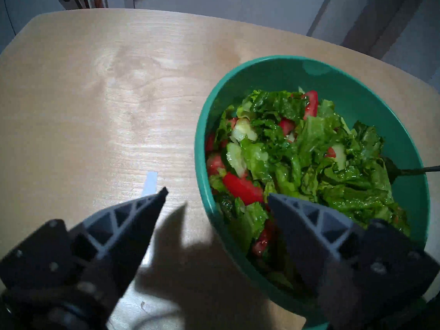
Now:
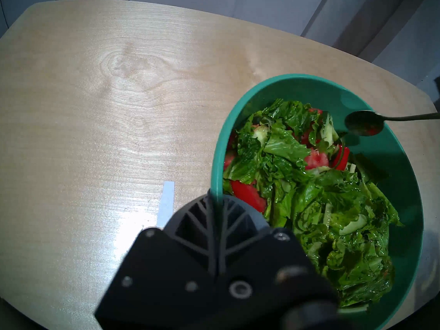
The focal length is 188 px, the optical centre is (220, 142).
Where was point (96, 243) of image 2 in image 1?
hidden
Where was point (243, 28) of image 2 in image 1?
[236, 28]
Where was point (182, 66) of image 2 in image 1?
[173, 65]
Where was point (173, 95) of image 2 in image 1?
[162, 91]
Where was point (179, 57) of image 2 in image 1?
[170, 56]
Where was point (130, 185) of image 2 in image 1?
[115, 175]
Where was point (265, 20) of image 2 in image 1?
[268, 24]
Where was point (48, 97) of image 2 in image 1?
[47, 97]
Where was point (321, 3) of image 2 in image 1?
[324, 4]
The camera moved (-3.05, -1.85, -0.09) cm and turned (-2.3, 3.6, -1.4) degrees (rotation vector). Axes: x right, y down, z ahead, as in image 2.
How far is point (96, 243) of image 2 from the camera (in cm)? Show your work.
In image 1: hidden, so can't triangulate
Depth by eye ≈ 14.8 cm
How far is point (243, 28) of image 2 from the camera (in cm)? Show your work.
In image 1: (236, 28)
Lens distortion: too large to triangulate
Depth by eye ≈ 34.9 cm
